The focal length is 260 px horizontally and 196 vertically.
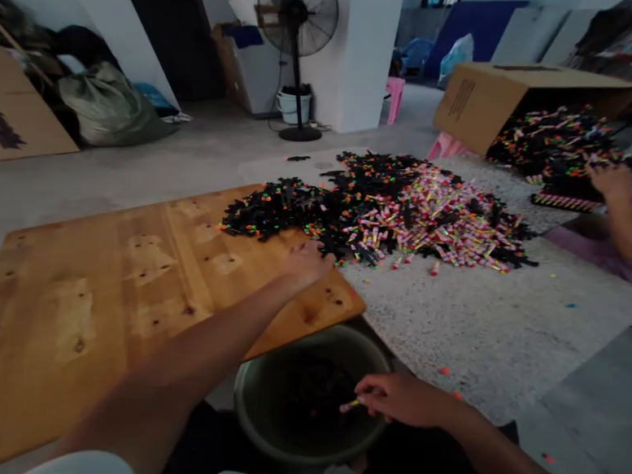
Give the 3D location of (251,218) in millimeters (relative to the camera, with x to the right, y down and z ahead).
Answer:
(-171, -64, 722)

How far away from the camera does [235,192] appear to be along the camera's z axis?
86.3 cm

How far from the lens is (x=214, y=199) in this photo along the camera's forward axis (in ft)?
2.755

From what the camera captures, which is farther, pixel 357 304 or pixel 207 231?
pixel 207 231

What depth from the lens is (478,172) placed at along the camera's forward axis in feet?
3.453

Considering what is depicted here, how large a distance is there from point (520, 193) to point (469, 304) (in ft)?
2.347

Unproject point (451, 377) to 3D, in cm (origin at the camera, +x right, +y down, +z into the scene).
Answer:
(23.3, 32.0, 40.4)

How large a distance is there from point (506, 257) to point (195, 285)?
0.760 metres

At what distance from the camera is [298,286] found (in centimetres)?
43.1

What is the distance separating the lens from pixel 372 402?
0.360m

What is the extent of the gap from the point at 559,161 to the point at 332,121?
2.409 m

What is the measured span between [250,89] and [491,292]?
348.2 centimetres

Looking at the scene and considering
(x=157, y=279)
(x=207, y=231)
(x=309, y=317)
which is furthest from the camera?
(x=207, y=231)

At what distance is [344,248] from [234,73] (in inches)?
138.60

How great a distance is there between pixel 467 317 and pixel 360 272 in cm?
25.4

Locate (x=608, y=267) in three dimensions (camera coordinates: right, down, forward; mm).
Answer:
(899, 124, 716)

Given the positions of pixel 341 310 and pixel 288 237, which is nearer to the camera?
pixel 341 310

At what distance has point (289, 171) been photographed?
1.065 meters

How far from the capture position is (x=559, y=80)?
937mm

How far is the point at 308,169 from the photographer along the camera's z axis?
3.516 feet

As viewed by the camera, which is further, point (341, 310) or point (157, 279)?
point (157, 279)

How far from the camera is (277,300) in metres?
0.399

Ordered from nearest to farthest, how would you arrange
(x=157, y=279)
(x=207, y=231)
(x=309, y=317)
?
1. (x=309, y=317)
2. (x=157, y=279)
3. (x=207, y=231)
